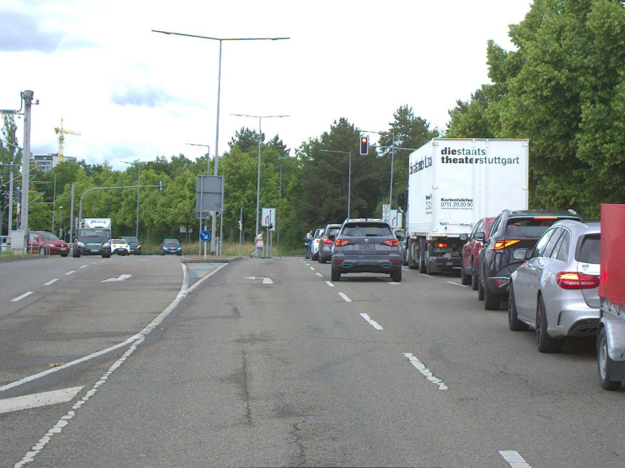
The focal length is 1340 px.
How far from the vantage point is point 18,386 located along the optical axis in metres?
11.4

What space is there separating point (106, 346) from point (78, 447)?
6.39 meters

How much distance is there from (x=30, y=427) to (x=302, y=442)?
6.57 feet

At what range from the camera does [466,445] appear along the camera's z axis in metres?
8.83

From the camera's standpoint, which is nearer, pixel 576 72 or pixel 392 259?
pixel 392 259

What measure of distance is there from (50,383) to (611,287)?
5561 millimetres

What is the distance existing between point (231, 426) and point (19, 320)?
9.54m

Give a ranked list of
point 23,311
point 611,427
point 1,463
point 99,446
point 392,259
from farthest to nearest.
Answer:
1. point 392,259
2. point 23,311
3. point 611,427
4. point 99,446
5. point 1,463

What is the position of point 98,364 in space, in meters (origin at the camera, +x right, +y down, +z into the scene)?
(-2.12, 1.28, 13.24)

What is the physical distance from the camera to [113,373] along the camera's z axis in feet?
40.9

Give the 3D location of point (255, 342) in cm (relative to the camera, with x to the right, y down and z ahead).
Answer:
(-65, 124, 1543)

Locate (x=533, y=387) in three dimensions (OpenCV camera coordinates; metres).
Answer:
(1.96, 1.35, 11.81)

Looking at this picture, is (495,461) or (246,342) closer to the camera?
(495,461)

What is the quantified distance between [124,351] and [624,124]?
31224mm

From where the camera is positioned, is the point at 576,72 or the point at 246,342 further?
the point at 576,72

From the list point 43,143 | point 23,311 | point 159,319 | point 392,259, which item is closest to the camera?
point 159,319

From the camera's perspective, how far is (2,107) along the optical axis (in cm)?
6543

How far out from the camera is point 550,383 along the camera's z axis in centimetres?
1217

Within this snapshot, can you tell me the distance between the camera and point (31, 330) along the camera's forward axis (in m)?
16.7

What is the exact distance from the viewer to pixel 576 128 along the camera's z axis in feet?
147

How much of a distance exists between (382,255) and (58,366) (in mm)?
19021

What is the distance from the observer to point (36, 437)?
29.5ft

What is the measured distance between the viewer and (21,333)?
16.4 meters
